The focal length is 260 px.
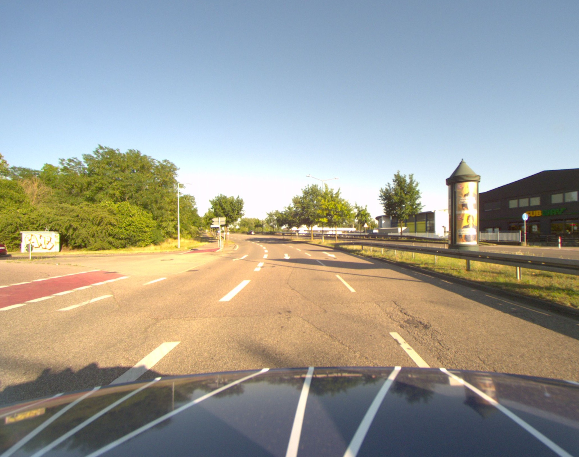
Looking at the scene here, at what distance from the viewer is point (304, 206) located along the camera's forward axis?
41.5 meters

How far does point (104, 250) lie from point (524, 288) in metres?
34.9

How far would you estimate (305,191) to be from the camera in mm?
46101

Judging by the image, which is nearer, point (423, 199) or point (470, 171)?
point (470, 171)

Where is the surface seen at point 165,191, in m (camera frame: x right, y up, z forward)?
(-19.66, 5.84, 43.74)

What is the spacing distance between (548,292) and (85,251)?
36619 millimetres

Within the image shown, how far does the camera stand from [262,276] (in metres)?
11.1

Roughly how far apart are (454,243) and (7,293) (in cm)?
1868

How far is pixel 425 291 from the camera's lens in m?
6.77

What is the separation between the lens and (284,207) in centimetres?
5821

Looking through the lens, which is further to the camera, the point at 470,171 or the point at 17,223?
the point at 17,223

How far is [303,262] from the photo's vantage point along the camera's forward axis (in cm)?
1544

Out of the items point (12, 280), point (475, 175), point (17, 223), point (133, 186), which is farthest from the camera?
point (133, 186)

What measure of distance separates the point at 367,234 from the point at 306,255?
28315 mm

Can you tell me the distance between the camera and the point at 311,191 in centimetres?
4381

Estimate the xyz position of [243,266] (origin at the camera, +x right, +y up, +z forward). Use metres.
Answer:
(-2.45, -2.15, 14.55)

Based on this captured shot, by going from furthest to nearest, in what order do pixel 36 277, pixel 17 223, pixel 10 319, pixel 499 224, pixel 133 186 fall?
pixel 133 186, pixel 499 224, pixel 17 223, pixel 36 277, pixel 10 319

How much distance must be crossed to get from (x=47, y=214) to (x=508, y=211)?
52.2 meters

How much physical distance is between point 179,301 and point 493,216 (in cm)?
4043

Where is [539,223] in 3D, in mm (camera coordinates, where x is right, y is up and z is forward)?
(29483, 601, 27531)

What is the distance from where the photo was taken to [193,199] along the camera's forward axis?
46.2 m

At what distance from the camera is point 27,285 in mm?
10166
